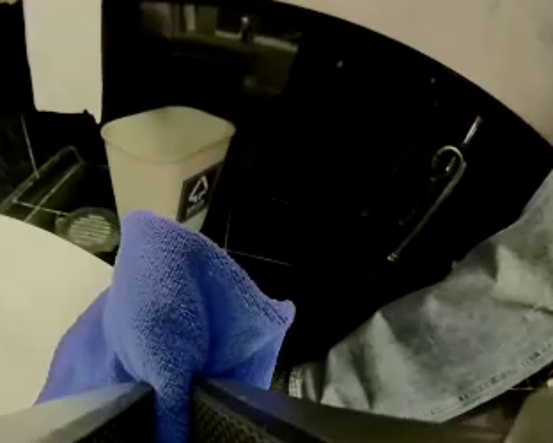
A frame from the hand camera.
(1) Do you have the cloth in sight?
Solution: yes
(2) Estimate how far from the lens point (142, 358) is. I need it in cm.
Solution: 8.3 cm
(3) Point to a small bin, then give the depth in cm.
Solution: (169, 162), 44.4 cm
